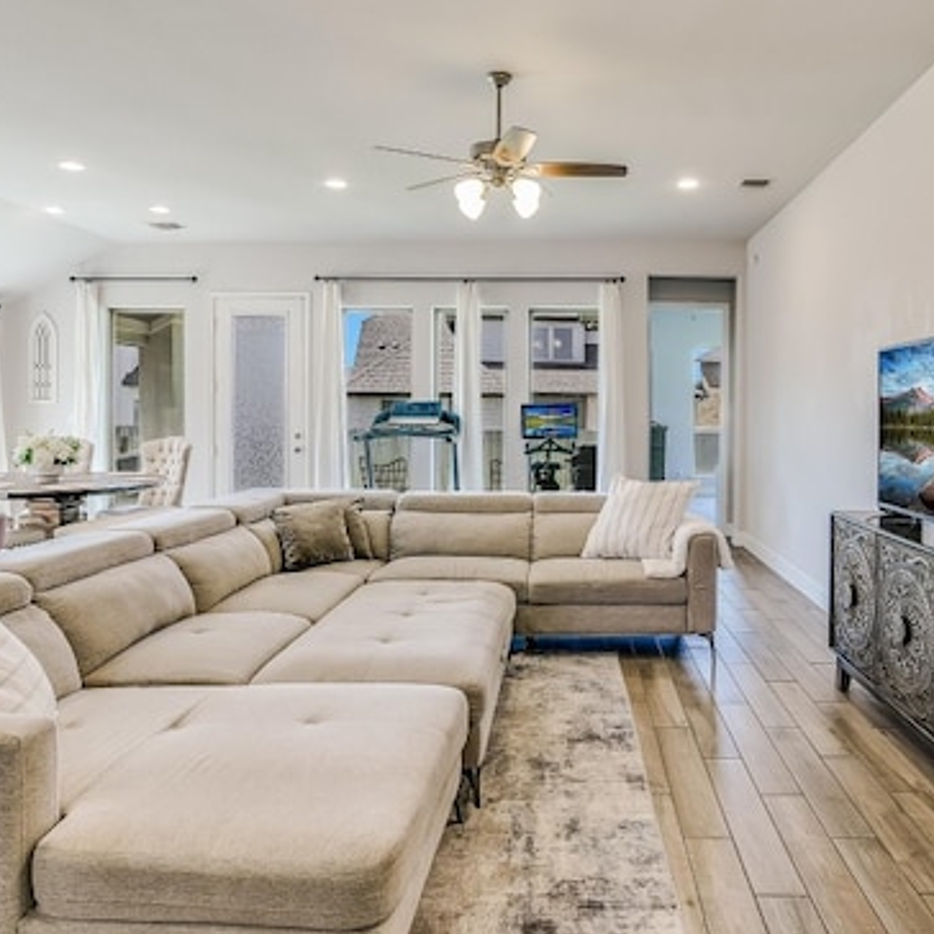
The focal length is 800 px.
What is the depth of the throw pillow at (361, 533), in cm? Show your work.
Edges: (352, 500), (368, 560)
True size ≈ 35.5 cm
Size in the image = √((368 − 352)² + (560 − 500)²) = 62 px
Depth = focal length × true size ÷ size in the image = 800 × 35.5 ÷ 62 = 458.1 cm
